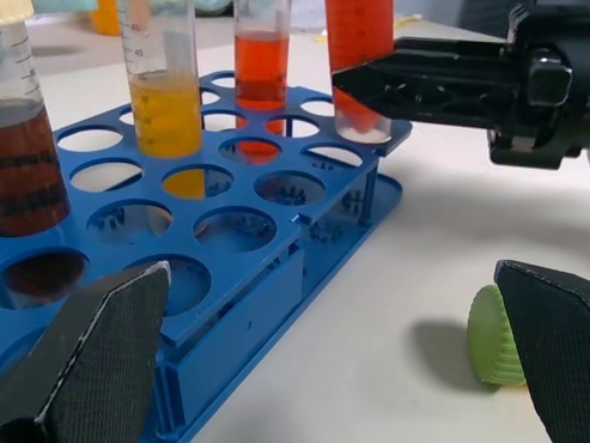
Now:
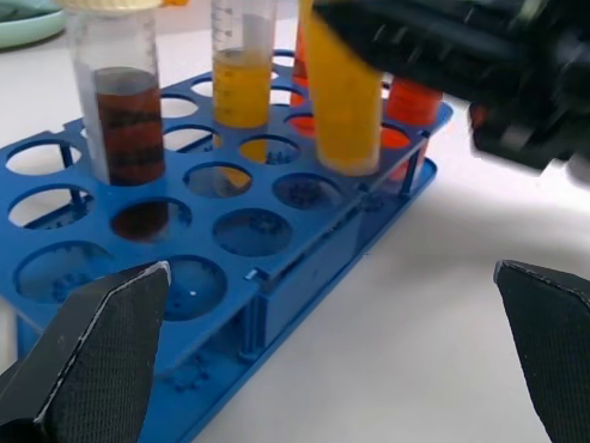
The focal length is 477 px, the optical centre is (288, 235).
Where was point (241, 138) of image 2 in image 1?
[165, 170]
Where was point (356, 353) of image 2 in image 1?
[303, 420]
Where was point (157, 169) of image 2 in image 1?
[56, 213]
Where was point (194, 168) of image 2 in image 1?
[102, 209]
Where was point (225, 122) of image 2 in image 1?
[149, 153]
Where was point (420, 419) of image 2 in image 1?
out of view
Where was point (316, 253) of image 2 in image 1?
[246, 302]
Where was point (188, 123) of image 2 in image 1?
[107, 157]
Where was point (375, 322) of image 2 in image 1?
[327, 377]
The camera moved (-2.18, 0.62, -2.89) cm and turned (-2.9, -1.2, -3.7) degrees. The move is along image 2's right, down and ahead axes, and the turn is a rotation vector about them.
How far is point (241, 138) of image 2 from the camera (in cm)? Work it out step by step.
In image 1: (165, 170)
Lens distortion: small
With the camera's turn undone = (165, 170) rotated by (2.9, 1.2, 3.7) degrees = (180, 138)
Shift in x = 180 - 241 = -61 px
Pixels from centre = 180 - 288 = -108 px
Depth = (focal length * move right - pixels from centre * move ahead) / shift = (477 * (-2.18) - (-108) * (-2.89)) / (-61) = (-1039.86 - 312.12) / (-61) = -1351.98 / (-61) = 22.2 cm
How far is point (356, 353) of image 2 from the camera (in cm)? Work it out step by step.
In image 1: (303, 420)
Lens distortion: small
With the camera's turn undone = (303, 420) rotated by (2.9, 1.2, 3.7) degrees = (302, 394)
Shift in x = 302 - 356 = -54 px
Pixels from centre = 302 - 288 = 14 px
Depth = (focal length * move right - pixels from centre * move ahead) / shift = (477 * (-2.18) - 14 * (-2.89)) / (-54) = (-1039.86 - (-40.46)) / (-54) = -999.4 / (-54) = 18.5 cm
